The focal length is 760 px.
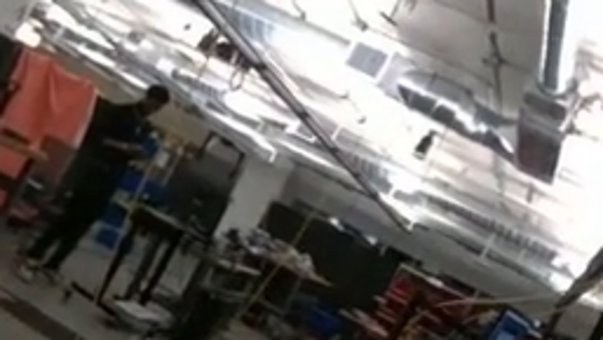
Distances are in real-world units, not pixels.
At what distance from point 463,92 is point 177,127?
218.0 centimetres

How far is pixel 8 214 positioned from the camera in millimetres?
5745

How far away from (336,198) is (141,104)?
161.6cm

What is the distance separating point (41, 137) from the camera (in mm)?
5675

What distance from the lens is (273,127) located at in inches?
232.62

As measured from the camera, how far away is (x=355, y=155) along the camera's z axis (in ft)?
18.965

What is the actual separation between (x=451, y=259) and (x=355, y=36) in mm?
1763

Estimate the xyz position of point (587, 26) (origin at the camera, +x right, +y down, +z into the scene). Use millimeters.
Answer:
(1350, -674, 3536)

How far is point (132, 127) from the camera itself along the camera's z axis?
5.933m

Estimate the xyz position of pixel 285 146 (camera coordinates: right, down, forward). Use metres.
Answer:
(-0.112, -0.168, 5.902)

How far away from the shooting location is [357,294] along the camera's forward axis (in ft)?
18.333

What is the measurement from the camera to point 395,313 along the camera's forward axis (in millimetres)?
5399

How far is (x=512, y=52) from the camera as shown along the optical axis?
4.573m

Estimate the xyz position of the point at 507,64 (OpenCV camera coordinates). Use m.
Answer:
(1.319, -0.669, 4.821)

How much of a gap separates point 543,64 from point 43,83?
356.8 centimetres

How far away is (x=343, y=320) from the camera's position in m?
5.602

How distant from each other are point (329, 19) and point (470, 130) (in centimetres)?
130.3

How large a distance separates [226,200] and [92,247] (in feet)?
3.617
